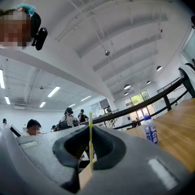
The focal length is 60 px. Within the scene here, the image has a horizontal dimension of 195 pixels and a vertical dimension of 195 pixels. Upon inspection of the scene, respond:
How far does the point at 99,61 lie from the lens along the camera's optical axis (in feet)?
11.185

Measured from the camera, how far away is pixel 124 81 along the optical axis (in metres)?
6.179

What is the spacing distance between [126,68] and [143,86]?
12.959 ft

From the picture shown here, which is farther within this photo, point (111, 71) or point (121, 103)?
point (121, 103)

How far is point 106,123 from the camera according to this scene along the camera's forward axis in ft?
7.921

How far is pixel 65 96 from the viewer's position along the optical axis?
5.281 metres

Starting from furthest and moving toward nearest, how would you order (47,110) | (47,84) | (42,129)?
(47,110), (42,129), (47,84)

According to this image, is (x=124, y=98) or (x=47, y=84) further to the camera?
(x=124, y=98)

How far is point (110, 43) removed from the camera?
7.938 feet

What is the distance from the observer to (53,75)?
2.726 m

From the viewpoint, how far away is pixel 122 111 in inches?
37.11

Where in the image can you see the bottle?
(151, 130)

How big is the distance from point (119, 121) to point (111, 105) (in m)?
1.735

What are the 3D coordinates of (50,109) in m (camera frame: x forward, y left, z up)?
(5.215, 5.216, -1.340)

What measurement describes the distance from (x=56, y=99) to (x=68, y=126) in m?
5.335

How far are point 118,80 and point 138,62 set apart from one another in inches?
98.04

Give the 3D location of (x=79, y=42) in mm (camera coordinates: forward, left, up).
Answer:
(1907, 701, 2397)

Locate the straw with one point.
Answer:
[90,130]

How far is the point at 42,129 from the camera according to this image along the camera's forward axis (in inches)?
149.78
